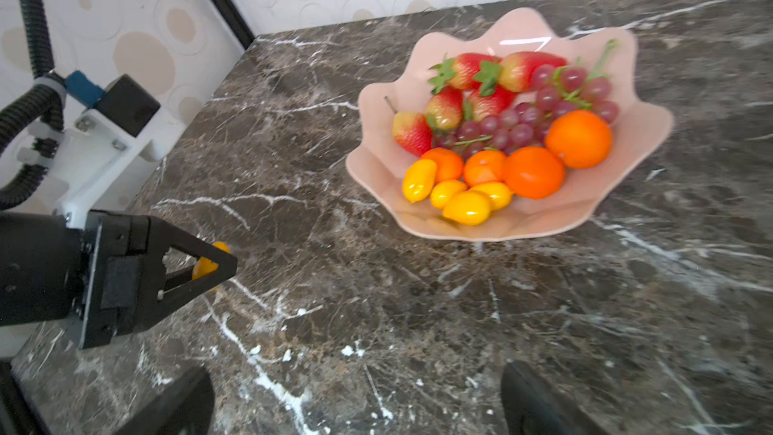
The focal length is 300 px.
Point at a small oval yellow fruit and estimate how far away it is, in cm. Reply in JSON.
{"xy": [446, 187], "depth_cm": 26.9}
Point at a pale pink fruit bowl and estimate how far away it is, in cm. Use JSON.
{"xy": [378, 162], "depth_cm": 31.2}
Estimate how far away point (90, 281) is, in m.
0.16
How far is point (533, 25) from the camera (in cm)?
30.0
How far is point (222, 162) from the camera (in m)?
0.50
